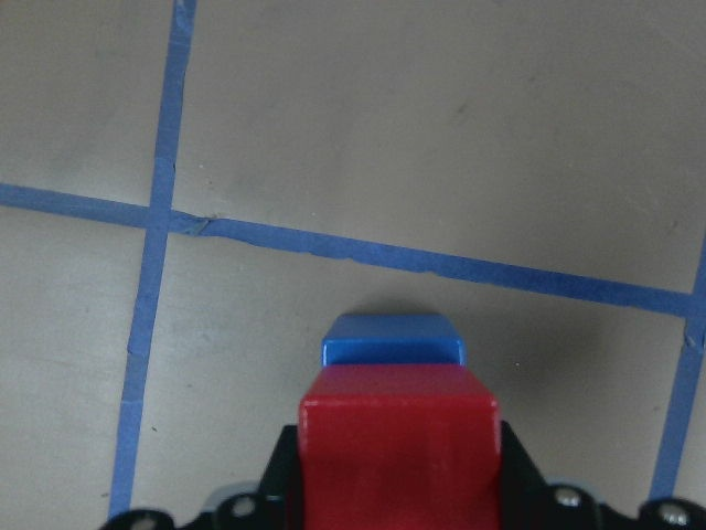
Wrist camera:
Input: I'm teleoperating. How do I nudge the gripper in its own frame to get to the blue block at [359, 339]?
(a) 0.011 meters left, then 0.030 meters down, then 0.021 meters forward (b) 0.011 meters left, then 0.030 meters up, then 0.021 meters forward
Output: b
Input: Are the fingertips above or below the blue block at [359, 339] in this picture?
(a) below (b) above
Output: a
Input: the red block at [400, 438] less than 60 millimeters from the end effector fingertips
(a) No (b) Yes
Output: b
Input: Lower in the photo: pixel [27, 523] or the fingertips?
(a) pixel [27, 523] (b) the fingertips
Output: a
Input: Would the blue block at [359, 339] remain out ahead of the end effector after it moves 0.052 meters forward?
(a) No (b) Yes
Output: a
